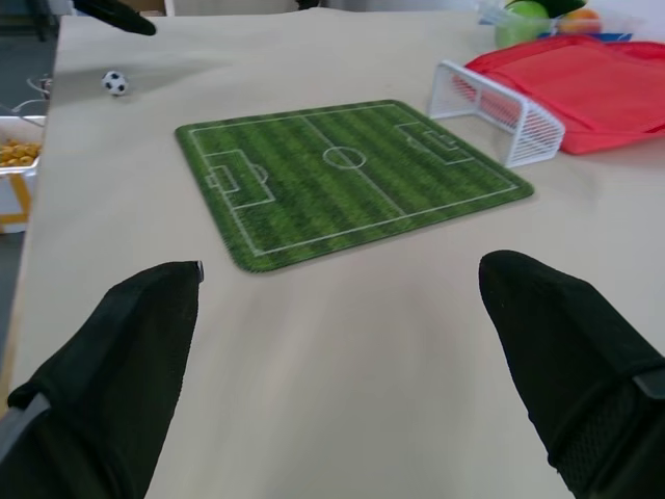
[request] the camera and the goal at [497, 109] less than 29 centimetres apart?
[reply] No.
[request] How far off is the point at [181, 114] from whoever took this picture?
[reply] ~38.5 centimetres.
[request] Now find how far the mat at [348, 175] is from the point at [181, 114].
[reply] ~18.2 centimetres.
